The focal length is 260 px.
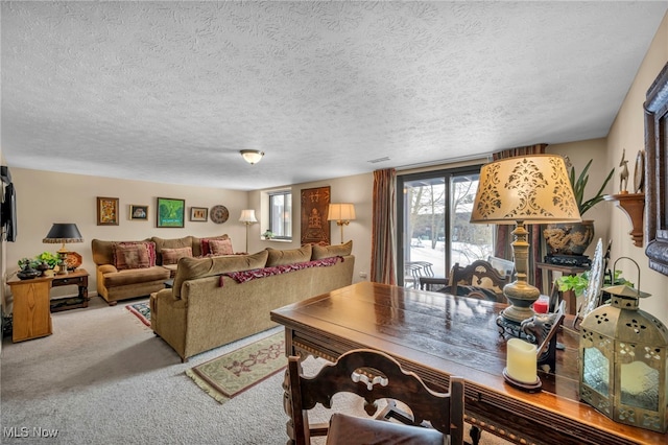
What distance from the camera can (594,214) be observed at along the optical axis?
281 cm

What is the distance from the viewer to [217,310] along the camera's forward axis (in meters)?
2.54

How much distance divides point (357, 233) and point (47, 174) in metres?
5.28

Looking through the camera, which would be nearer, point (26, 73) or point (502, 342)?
point (502, 342)

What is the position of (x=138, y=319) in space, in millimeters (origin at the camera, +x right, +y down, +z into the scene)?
(-2599, 1282, 3496)

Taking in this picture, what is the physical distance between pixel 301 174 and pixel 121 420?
154 inches

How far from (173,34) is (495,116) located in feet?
7.72

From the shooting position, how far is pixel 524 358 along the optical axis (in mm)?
793

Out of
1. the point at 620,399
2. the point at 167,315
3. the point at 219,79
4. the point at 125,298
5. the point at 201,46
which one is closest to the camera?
the point at 620,399

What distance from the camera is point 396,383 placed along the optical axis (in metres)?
0.68

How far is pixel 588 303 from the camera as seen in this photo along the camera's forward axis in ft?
3.47

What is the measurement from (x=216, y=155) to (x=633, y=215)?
3779 millimetres

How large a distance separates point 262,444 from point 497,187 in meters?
1.85

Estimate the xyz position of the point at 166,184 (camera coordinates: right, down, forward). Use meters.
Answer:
(-3.59, -0.82, 5.64)

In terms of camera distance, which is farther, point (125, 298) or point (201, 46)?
point (125, 298)

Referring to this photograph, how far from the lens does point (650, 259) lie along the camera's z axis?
3.46 ft

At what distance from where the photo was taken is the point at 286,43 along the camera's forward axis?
132cm

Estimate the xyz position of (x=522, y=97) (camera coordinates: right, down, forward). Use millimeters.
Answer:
(1368, -906, 1912)

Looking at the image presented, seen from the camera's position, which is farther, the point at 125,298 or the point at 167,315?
the point at 125,298

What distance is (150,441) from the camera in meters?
1.55

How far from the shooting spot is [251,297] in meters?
2.79

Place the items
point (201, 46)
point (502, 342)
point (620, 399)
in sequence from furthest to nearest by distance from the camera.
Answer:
point (201, 46)
point (502, 342)
point (620, 399)

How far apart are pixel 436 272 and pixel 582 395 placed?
3.48 meters
